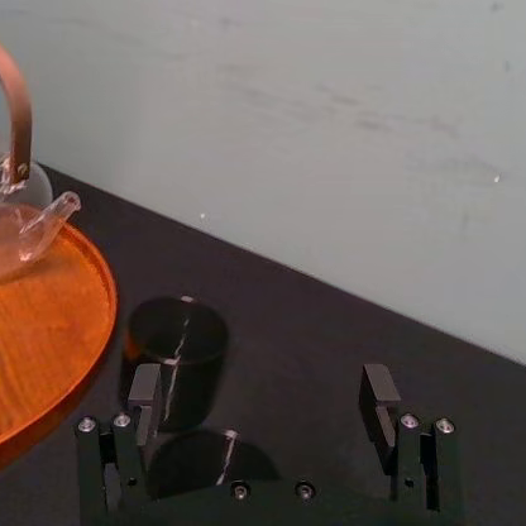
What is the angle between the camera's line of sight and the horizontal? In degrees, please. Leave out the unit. 29
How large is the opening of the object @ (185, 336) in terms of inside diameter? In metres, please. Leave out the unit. 0.06
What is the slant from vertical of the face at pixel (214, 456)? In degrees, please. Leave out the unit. 25
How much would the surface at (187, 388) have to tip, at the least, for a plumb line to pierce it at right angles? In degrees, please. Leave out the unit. 90
